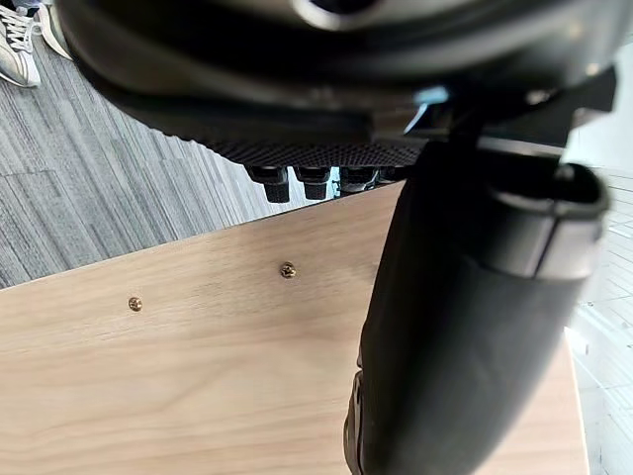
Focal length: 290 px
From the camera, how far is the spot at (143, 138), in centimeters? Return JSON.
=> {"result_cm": 109.8}
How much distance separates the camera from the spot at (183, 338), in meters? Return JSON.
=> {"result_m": 0.170}
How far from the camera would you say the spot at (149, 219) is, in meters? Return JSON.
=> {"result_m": 1.049}
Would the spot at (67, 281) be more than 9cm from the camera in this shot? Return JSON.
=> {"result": true}
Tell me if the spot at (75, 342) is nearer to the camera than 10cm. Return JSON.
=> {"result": false}
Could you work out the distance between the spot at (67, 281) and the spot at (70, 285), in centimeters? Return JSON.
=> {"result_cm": 0.3}
